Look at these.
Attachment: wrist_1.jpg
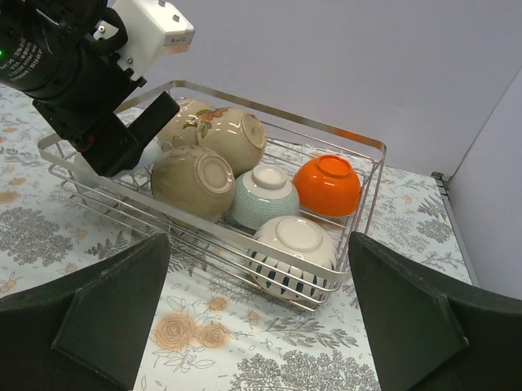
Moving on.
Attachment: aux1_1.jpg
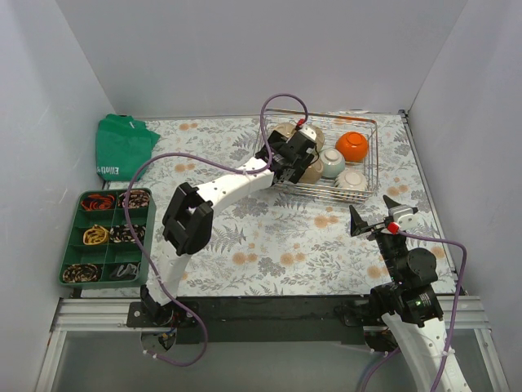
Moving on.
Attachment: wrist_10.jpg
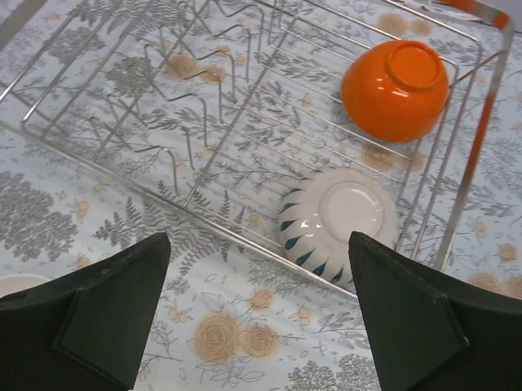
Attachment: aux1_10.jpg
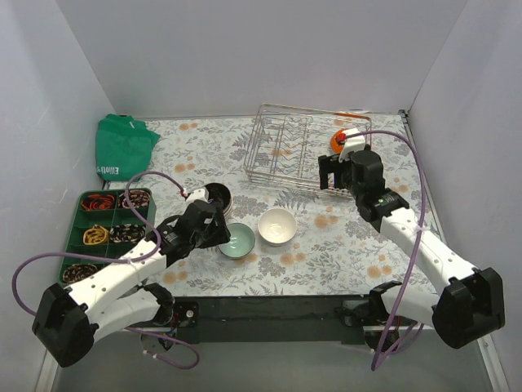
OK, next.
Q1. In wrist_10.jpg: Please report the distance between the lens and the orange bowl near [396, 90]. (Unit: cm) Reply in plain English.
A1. The z-distance from the camera to the orange bowl near [396, 90] is 31.2 centimetres.

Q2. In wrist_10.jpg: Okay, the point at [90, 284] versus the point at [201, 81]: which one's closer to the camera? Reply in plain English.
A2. Weighing the point at [90, 284] against the point at [201, 81] for camera distance, the nearer is the point at [90, 284].

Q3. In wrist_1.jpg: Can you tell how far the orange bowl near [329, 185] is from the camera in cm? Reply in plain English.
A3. The photo places the orange bowl near [329, 185] at a depth of 47.5 centimetres.

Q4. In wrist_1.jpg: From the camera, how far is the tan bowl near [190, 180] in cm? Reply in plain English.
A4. The tan bowl near [190, 180] lies at roughly 37.0 centimetres from the camera.

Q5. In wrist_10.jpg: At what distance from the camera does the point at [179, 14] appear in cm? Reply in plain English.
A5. From the lens, the point at [179, 14] is about 42.0 centimetres away.

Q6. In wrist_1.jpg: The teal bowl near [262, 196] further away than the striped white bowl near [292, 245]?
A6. yes

